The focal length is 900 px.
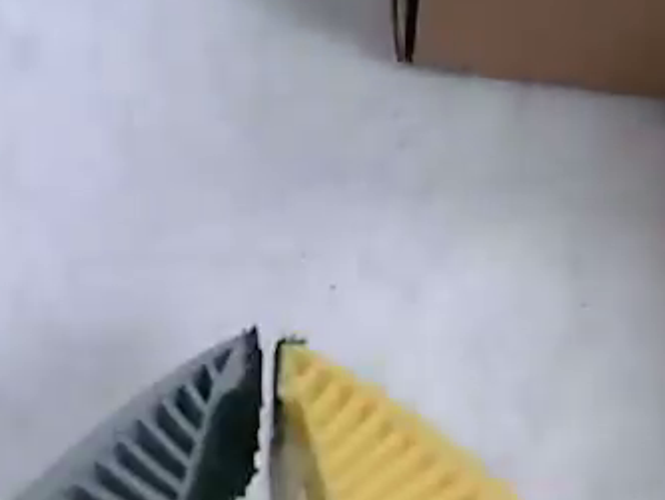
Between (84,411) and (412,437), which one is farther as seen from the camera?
(84,411)

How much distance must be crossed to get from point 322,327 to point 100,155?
58 millimetres

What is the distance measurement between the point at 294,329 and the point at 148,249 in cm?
3.3

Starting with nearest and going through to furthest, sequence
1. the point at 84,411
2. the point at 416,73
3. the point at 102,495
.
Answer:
the point at 102,495, the point at 84,411, the point at 416,73

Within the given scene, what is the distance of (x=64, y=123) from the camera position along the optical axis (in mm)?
186

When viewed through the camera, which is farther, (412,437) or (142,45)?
(142,45)

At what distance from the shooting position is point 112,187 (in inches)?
7.05

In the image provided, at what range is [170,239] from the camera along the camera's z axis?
174 millimetres

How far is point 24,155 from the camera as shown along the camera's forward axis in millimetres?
183

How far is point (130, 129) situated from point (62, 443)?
64 mm

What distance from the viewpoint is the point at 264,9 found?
0.197 meters

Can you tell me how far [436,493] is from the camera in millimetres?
101

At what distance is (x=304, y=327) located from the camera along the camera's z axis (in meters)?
0.166

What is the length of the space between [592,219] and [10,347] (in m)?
0.112

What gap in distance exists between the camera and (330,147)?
0.182 meters

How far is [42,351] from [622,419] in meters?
0.104

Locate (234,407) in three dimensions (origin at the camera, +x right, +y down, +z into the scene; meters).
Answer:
(-0.013, 0.020, 0.118)

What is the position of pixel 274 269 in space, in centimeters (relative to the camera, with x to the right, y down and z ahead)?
(-1.1, 0.4, 17.1)

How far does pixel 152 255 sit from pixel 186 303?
1.2cm

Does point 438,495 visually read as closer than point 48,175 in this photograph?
Yes

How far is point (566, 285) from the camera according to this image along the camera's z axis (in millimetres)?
168

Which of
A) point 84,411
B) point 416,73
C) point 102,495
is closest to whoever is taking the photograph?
point 102,495

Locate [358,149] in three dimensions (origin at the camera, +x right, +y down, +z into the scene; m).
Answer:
(0.005, -0.020, 0.182)
